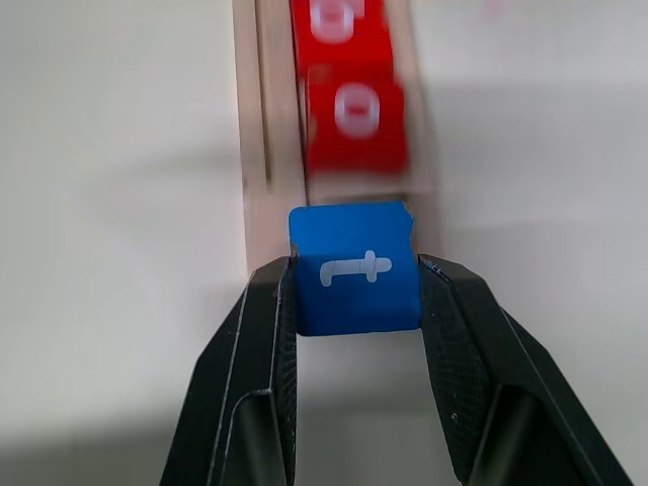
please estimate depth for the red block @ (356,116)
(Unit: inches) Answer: 5.2 in.
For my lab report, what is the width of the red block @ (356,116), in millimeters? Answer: 33 mm.
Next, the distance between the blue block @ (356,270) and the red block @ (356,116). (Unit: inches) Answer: 2.4 in.
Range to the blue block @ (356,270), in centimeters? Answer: 9.7 cm.
